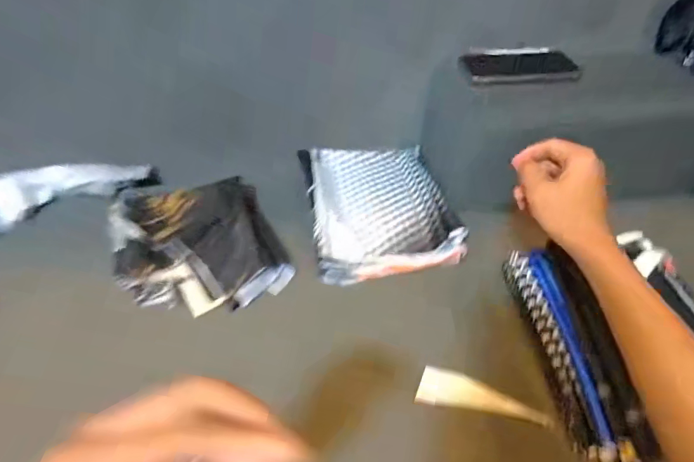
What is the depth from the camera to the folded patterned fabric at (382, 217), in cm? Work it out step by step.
Edge pixels: (313, 233), (468, 233)
Real size across the line of sight ≈ 24.2 cm
Apparent size = 468 − 313 = 155 px
Focal length ≈ 420 px
Distance = focal length × real size ÷ apparent size = 420 × 24.2 ÷ 155 = 65.6 cm
